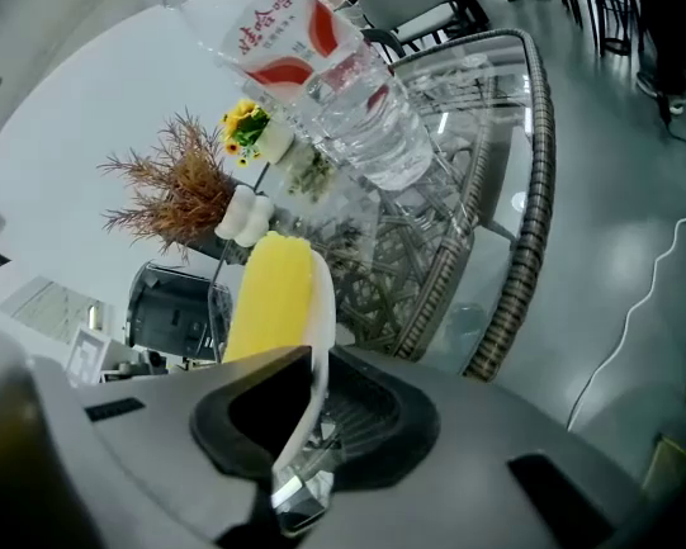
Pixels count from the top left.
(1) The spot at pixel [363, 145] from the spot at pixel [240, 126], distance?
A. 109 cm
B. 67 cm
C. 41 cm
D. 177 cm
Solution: C.
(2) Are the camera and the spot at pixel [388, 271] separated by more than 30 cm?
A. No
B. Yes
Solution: A.
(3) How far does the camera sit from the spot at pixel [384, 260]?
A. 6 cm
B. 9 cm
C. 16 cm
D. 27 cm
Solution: C.
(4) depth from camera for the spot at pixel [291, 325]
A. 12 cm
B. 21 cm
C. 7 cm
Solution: A.
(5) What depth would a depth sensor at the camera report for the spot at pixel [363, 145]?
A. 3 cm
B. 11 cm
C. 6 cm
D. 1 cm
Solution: B.
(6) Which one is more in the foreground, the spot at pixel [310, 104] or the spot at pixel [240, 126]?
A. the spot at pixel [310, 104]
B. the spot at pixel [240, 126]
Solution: A.
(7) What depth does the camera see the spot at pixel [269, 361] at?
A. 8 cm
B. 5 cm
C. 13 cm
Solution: A.
